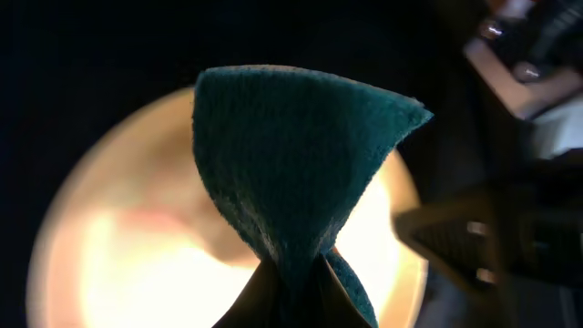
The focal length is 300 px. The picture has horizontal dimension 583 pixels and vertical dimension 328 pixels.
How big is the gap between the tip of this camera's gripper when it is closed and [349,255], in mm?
89

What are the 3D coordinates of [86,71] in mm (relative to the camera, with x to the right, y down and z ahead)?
(-92, -41, 129)

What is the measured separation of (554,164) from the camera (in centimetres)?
11.4

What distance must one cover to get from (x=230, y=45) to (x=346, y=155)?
0.335 feet

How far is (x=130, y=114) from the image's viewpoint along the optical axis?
135mm

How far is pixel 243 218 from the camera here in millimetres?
87

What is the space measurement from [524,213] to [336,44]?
0.409 feet

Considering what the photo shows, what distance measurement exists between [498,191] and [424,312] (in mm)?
121

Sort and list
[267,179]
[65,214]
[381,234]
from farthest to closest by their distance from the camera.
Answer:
[381,234] > [65,214] > [267,179]

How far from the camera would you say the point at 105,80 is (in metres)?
0.131

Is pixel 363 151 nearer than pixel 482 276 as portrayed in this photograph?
Yes

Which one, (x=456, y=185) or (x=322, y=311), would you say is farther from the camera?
(x=456, y=185)

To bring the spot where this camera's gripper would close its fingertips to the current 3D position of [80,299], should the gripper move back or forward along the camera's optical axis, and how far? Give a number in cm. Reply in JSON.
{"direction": "forward", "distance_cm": 2.5}

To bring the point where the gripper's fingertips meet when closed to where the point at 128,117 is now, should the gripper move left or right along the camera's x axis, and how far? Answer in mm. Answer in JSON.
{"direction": "left", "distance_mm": 75}

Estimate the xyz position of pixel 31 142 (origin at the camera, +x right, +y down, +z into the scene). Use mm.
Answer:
(-110, -9, 122)

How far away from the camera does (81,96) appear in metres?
0.128

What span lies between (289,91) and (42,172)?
0.380ft

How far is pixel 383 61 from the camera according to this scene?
7.21 inches

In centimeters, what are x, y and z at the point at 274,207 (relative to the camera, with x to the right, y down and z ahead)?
(-0.5, 1.2, 8.1)

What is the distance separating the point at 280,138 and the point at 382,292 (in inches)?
5.84

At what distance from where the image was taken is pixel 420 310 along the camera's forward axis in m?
0.195

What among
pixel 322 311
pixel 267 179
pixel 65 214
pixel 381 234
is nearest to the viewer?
pixel 322 311

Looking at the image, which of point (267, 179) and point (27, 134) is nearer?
point (267, 179)

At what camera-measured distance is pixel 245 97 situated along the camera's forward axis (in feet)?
0.271

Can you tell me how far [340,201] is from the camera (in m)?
0.083

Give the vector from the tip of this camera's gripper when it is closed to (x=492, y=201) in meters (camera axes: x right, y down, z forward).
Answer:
(0.078, -0.019, 0.018)
